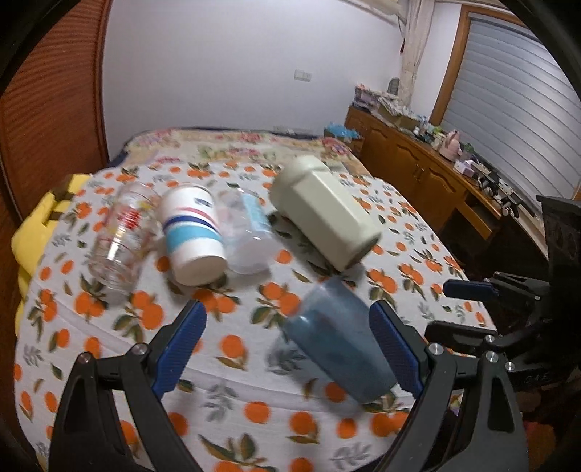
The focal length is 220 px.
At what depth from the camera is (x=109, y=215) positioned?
0.171 m

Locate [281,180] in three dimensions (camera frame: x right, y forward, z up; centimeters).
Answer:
(-0.9, 26.4, 7.3)

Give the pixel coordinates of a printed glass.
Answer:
(122, 240)

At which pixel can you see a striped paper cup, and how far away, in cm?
(193, 236), 18.4 cm

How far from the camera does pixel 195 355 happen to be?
0.524 ft

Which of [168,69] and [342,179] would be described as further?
[168,69]

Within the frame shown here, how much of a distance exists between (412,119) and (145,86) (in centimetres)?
236.9

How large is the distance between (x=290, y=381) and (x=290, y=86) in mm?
2266

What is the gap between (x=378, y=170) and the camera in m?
1.774

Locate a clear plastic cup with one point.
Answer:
(247, 236)

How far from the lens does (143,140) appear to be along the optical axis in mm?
963

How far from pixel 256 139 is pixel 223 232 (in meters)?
1.192

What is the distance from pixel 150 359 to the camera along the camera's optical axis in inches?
2.46

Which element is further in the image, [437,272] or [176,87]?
[176,87]

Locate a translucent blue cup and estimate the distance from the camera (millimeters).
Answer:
(336, 340), 147 millimeters

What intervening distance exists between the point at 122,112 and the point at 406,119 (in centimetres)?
255.3

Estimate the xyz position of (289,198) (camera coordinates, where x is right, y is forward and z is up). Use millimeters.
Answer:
(0, 263, 52)

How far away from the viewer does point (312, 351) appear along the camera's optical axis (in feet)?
0.500

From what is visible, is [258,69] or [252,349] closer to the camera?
[252,349]

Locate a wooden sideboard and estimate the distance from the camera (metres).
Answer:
(418, 171), 1.374 metres

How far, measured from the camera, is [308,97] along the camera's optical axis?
1.885m

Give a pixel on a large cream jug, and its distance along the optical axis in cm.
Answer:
(327, 214), 23.8 cm

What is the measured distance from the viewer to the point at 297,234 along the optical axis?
0.300 m
